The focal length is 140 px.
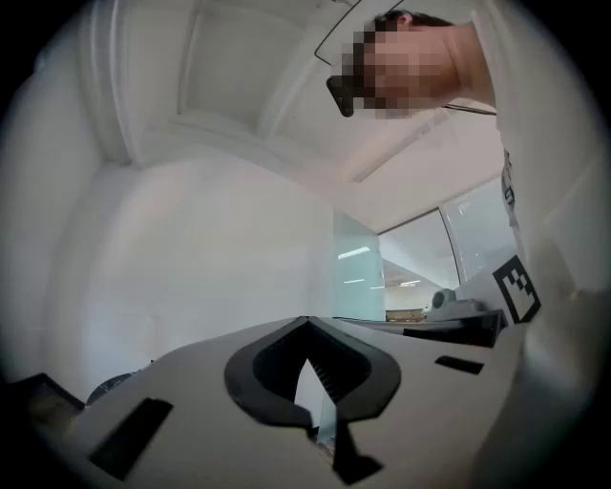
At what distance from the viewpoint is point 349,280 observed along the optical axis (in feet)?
4.643

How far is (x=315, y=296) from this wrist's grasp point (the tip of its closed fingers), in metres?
1.159

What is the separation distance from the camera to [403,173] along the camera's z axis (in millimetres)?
1799

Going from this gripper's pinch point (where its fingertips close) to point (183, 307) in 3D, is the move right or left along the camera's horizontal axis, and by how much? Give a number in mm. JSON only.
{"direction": "left", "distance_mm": 779}

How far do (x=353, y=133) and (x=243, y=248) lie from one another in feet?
7.082

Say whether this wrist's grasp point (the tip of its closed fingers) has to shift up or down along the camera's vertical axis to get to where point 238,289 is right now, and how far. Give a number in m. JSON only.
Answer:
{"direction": "down", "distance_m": 0.252}

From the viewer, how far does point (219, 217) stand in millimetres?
1003

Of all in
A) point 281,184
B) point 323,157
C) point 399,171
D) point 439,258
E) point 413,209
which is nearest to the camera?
point 281,184

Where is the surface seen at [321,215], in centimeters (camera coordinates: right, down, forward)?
(16.3, -33.2, 152.9)

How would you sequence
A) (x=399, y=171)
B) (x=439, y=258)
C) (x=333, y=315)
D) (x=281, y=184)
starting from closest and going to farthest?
(x=333, y=315)
(x=281, y=184)
(x=399, y=171)
(x=439, y=258)

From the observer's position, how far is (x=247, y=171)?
1263 millimetres

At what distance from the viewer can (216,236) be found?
0.953m

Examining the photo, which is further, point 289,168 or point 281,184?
point 289,168

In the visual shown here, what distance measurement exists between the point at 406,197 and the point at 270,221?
72.82 inches

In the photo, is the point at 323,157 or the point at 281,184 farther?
the point at 323,157

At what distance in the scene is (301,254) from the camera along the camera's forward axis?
126.4cm

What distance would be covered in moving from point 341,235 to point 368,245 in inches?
17.27

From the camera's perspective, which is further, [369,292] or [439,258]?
[439,258]

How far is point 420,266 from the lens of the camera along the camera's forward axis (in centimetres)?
282.5

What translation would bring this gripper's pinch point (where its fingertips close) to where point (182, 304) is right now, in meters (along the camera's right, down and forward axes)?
(-0.786, 0.315, 0.597)

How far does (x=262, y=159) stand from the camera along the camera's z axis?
1.566 m

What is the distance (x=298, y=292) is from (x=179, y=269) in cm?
88.9

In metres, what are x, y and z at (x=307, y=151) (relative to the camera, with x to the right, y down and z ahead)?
(0.028, -1.500, 2.036)

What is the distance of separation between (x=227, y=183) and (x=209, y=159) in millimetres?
361

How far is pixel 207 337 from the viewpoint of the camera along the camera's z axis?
2.353 feet

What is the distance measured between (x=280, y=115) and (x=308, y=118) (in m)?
0.439

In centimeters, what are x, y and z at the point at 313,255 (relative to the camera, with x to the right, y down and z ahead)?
(6.9, 8.8, 132.5)
